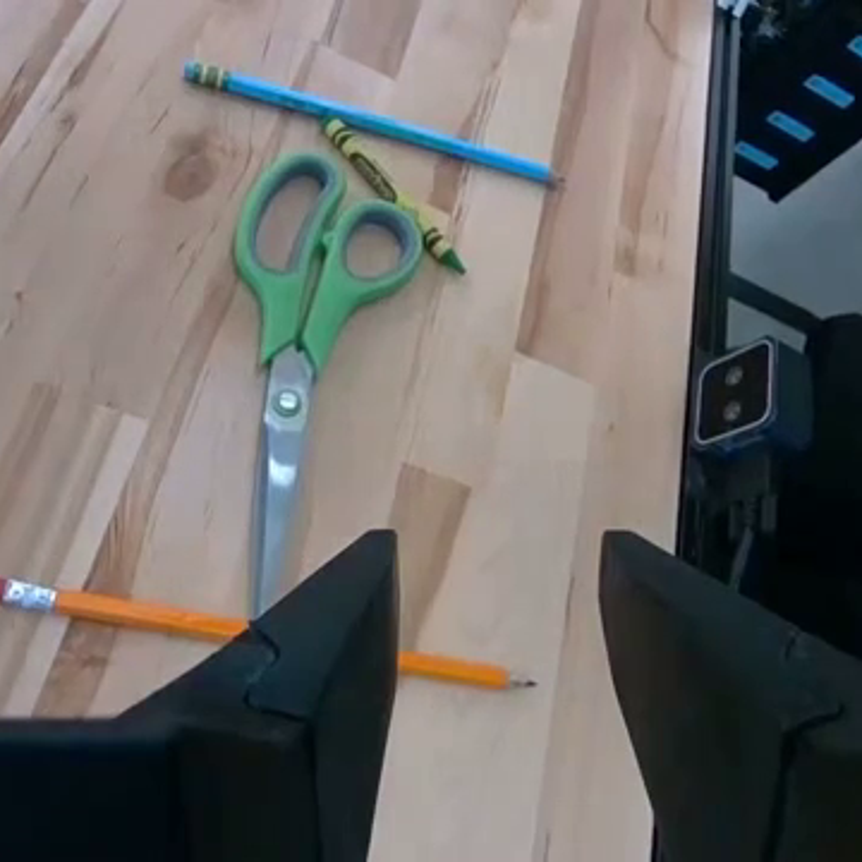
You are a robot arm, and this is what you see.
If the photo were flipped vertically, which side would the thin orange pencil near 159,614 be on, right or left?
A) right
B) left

B

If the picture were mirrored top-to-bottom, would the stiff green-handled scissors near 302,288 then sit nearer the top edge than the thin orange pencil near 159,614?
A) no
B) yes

A

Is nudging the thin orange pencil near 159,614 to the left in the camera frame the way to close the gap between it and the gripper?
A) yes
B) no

B

